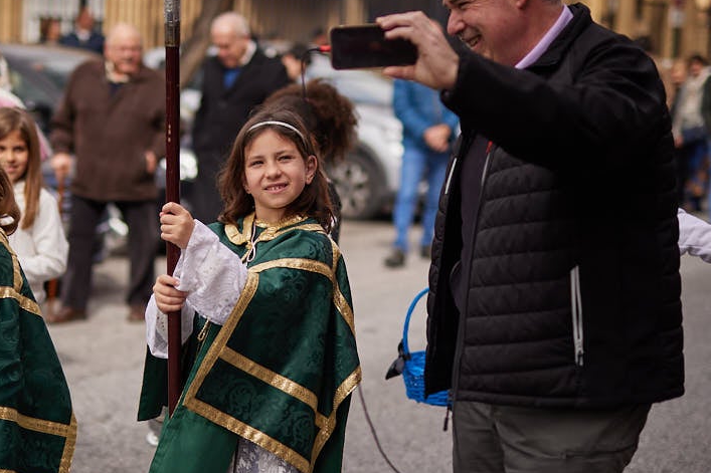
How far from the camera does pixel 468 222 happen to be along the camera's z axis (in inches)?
119

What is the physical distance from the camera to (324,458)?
3446mm

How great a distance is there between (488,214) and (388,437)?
3.35 metres

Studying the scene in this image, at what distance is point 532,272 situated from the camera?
284cm

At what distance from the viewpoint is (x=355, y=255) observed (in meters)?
11.3

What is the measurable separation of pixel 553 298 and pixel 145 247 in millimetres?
5907

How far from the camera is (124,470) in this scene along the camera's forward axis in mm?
5355

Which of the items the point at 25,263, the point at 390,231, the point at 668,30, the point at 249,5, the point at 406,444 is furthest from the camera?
the point at 668,30

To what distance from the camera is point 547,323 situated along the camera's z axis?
9.28 ft

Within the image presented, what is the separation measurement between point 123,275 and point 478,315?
7437 mm

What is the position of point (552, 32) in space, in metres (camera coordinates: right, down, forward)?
(0.44, -0.45, 2.94)

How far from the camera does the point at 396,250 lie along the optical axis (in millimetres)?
10881

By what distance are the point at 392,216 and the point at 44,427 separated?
10.8 meters

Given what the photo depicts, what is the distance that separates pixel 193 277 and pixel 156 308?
23 cm

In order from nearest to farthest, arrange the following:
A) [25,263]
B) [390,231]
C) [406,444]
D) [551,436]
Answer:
1. [551,436]
2. [25,263]
3. [406,444]
4. [390,231]

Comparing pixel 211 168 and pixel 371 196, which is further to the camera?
pixel 371 196

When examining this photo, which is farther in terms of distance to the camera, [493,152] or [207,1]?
[207,1]

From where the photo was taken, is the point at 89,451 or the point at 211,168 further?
the point at 211,168

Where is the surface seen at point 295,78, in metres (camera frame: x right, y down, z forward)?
(-0.42, -1.10, 9.14)

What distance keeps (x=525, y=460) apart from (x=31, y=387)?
1324 millimetres

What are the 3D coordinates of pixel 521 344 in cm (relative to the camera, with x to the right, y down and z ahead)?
(36, 23, 286)

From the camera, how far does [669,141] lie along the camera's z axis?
2.92 metres

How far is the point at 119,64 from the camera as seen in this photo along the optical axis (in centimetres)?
833
